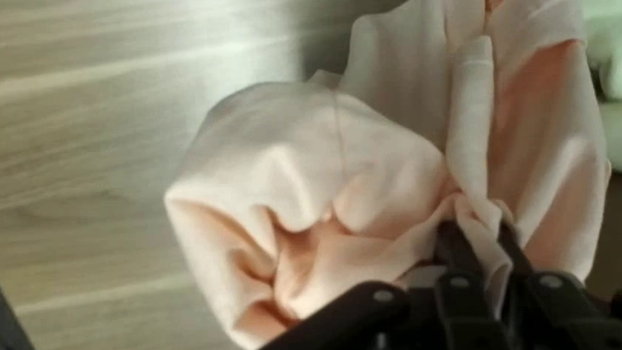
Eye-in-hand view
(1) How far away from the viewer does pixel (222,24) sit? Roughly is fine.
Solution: 35 centimeters
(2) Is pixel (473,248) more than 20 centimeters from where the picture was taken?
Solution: no
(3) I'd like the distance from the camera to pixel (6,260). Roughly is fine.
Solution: 43 centimeters
